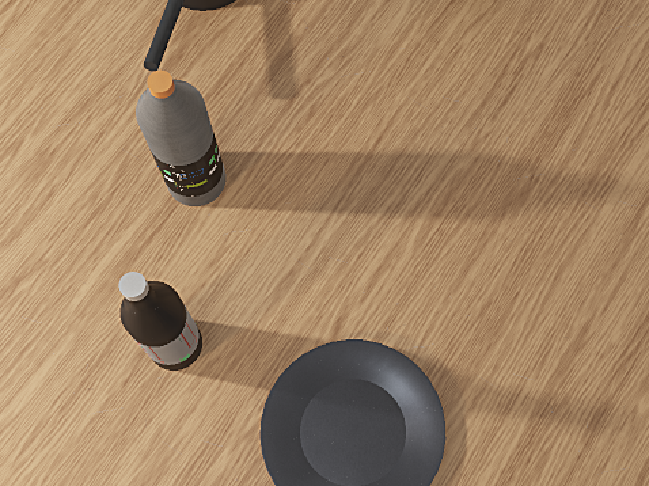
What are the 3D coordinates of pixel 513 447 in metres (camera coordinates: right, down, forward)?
(0.260, 0.280, 1.366)

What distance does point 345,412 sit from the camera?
1.382 metres

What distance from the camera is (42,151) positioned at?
152.0 centimetres

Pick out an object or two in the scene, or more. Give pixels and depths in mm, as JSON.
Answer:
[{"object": "bottle", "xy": [181, 139], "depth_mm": 1266}, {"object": "plate", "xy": [352, 433], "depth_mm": 1373}]

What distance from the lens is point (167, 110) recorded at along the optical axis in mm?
1234

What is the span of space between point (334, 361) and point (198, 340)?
189 millimetres

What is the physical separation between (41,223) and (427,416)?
624 millimetres

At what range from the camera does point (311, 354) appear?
1396mm

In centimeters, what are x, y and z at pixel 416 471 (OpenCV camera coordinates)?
(12.4, 30.8, 134.7)

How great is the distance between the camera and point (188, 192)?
1431mm

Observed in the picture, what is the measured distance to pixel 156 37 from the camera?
144.6 cm

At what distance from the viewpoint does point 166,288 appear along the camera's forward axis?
1236 mm

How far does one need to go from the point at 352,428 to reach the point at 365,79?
538 mm

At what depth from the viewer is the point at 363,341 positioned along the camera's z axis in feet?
4.592

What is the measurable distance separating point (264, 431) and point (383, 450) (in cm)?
16.4
